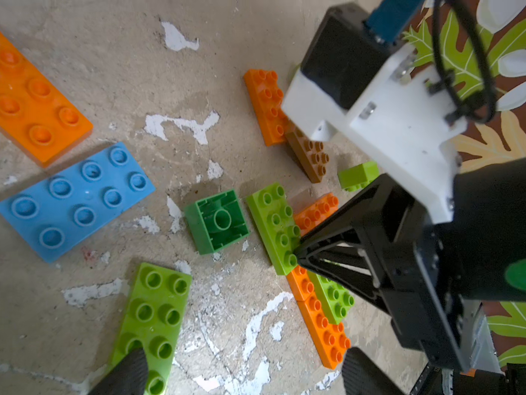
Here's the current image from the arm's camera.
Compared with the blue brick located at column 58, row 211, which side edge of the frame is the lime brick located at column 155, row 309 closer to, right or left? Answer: right
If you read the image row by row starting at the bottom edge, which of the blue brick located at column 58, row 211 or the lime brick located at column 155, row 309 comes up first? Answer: the lime brick
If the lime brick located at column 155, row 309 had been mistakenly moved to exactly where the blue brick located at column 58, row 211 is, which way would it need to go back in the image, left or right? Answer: right
